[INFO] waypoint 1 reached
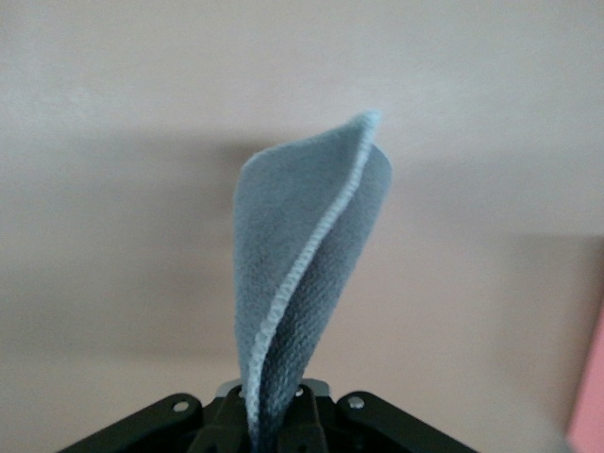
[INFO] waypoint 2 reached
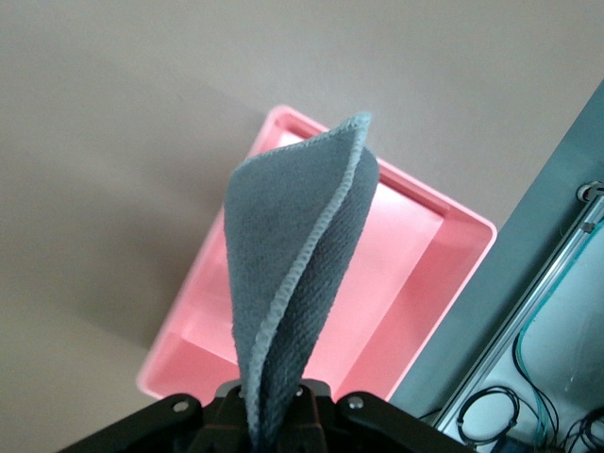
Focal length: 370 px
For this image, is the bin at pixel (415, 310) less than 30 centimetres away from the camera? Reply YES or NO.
NO

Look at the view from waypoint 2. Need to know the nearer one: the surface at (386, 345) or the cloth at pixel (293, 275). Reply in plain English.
Comparing the surface at (386, 345) with the cloth at pixel (293, 275), the nearer to the camera is the cloth at pixel (293, 275).

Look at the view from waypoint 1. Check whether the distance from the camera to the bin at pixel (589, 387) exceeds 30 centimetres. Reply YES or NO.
YES

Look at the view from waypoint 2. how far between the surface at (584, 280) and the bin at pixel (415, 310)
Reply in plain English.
The estimated distance from the bin at pixel (415, 310) to the surface at (584, 280) is 81.7 centimetres.

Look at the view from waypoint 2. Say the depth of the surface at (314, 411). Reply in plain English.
The surface at (314, 411) sits 10.7 centimetres from the camera.

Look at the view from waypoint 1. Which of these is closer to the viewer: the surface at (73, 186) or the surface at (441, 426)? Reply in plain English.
Of the surface at (73, 186) and the surface at (441, 426), the camera is closer to the surface at (73, 186).

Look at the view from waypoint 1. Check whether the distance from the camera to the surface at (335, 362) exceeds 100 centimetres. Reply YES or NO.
NO

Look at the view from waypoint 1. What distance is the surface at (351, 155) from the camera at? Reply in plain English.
Measured from the camera, the surface at (351, 155) is 13.7 centimetres away.

